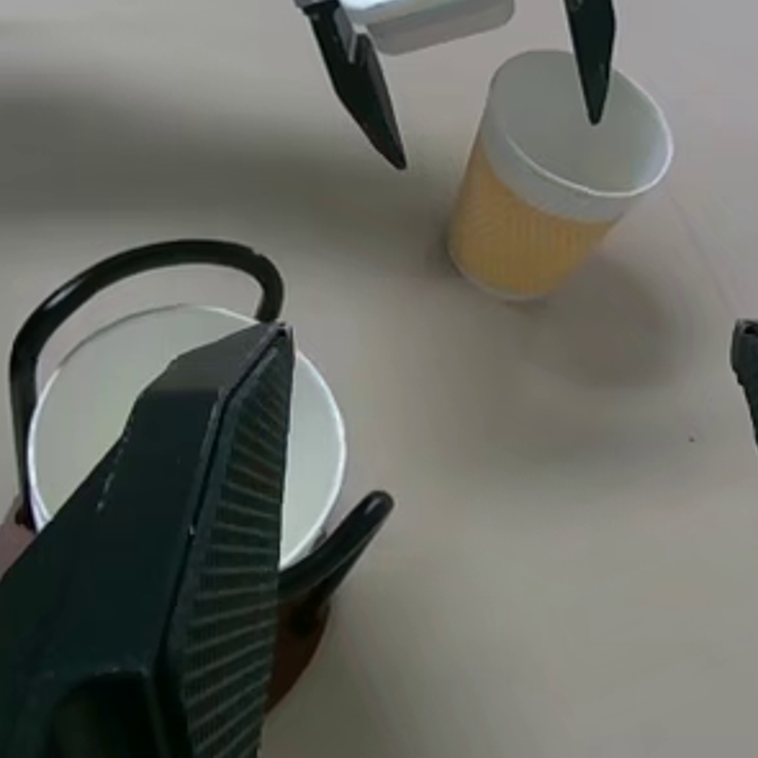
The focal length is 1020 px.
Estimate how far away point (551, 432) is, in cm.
38.4
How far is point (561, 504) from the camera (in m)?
0.37
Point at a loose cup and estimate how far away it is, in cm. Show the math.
Location: (548, 186)
Edges: (471, 156), (636, 205)
Apparent span = √((636 - 471)² + (205 - 156)²) = 172 px
True span ≈ 6.3 cm
Depth = focal length × true span / apparent span = 1020 × 6.3 / 172 = 37.4 cm
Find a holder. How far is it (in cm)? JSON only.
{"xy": [91, 412], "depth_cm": 25.4}
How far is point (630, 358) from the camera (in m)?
0.41
